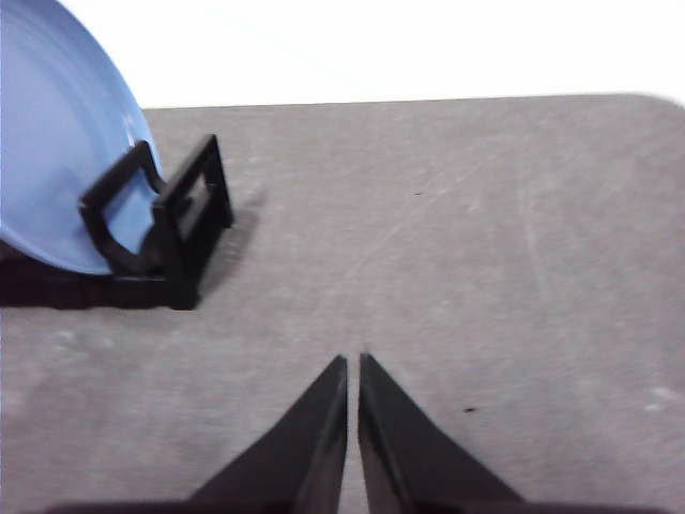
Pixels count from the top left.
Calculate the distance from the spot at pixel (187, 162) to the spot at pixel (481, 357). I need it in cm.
23.1 centimetres.

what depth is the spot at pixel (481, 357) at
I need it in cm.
28.0 centimetres.

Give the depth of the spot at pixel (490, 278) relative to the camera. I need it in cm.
34.1 centimetres.

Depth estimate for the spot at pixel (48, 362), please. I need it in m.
0.289 metres.

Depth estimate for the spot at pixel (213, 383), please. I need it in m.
0.271 metres.

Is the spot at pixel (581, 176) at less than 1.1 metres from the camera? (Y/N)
Y.

